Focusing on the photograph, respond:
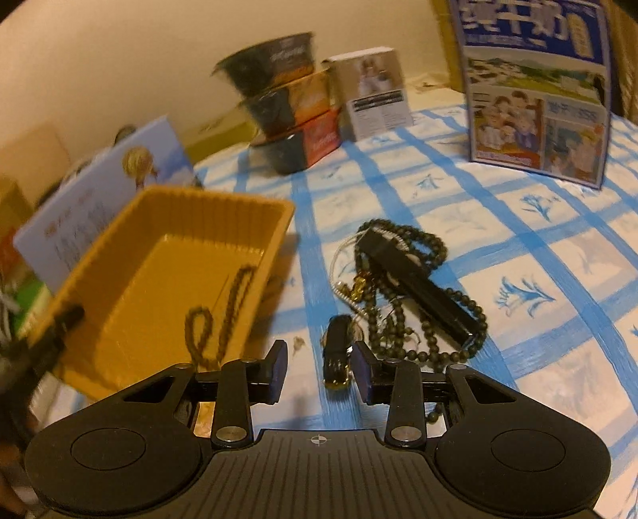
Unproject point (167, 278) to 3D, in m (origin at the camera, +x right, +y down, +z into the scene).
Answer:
(-0.183, 0.002, 0.329)

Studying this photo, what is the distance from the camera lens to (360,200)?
0.39 meters

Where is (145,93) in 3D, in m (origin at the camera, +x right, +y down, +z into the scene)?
(-0.688, -0.723, 0.869)

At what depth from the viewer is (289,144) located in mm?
492

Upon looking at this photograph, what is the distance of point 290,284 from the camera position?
1.017ft

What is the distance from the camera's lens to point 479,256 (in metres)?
0.26

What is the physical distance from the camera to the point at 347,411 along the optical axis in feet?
0.64

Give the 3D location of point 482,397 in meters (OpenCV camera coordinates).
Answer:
(0.048, 0.035, 0.073)

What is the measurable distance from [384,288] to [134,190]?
334 millimetres

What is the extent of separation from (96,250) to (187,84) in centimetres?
97.9

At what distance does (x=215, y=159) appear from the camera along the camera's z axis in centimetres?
71.2

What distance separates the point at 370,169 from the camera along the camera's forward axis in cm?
45.1

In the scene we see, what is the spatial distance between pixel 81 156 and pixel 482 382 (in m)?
1.56

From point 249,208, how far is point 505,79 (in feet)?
1.24

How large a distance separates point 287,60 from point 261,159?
0.25m

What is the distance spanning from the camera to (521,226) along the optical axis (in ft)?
0.88

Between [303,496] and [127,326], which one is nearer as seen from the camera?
[303,496]

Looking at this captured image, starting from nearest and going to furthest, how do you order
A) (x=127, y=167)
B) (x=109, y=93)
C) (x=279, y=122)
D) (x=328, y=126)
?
1. (x=127, y=167)
2. (x=279, y=122)
3. (x=328, y=126)
4. (x=109, y=93)

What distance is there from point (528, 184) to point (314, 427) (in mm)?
391

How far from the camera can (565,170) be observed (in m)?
0.29

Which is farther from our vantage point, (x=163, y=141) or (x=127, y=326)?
(x=163, y=141)

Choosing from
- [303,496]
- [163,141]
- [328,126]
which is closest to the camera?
[303,496]
